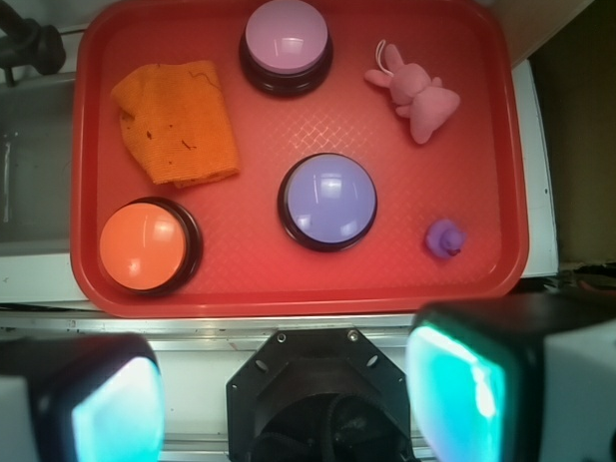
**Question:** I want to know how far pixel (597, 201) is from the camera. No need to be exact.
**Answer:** About 28 centimeters.

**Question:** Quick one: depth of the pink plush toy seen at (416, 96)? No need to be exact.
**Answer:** About 28 centimeters from the camera.

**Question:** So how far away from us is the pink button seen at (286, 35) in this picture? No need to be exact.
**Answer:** About 27 centimeters.

